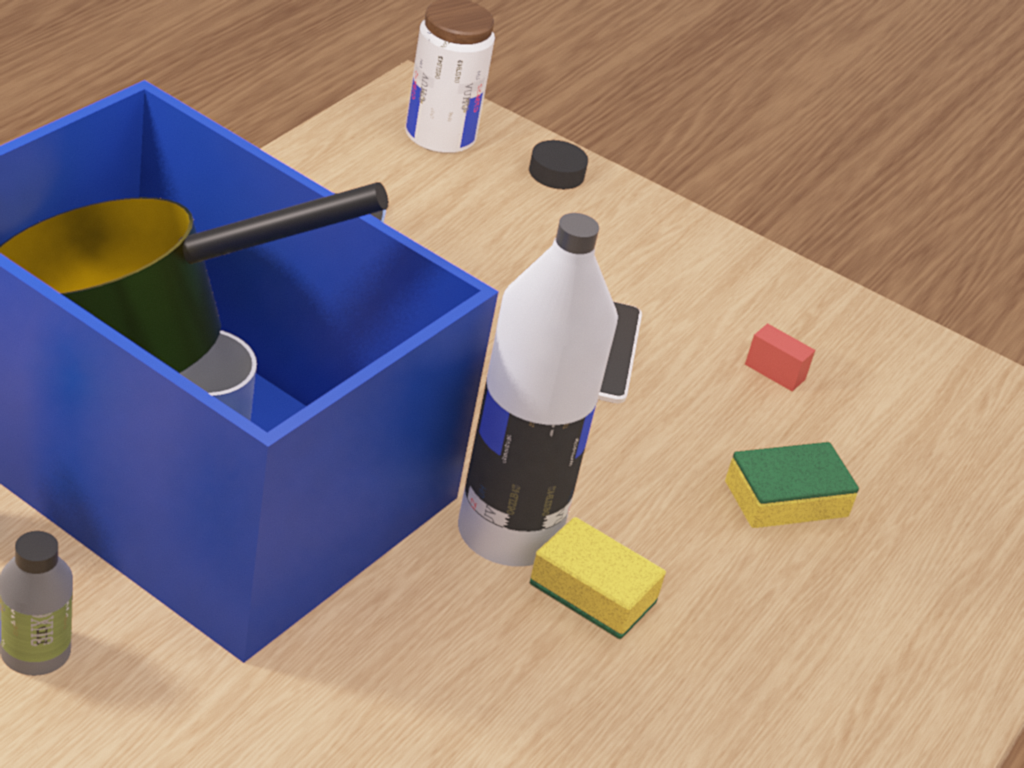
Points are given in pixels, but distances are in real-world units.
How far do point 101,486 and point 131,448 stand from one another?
0.065m

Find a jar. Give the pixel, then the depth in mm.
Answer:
(450, 76), 1958 mm

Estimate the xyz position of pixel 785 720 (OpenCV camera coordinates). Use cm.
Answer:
(21.1, 25.9, 149.8)

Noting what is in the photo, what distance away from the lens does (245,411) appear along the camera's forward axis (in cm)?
157.5

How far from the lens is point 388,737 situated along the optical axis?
1422mm

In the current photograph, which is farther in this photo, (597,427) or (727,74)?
(727,74)

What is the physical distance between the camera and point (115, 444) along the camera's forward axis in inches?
56.16

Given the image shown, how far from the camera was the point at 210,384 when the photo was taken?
1.631 meters

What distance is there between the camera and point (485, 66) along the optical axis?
1.972m

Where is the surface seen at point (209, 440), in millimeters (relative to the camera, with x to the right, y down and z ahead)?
(-211, 39, 1352)

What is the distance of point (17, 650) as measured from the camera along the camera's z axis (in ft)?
4.580

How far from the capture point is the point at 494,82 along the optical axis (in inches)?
136.04

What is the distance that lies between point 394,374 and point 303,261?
0.223 meters

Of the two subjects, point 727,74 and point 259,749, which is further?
point 727,74

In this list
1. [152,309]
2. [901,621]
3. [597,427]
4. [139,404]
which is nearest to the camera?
[139,404]

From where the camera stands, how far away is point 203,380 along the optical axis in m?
1.628

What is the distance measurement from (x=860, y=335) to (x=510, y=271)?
0.348m

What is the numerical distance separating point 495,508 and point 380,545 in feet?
0.317
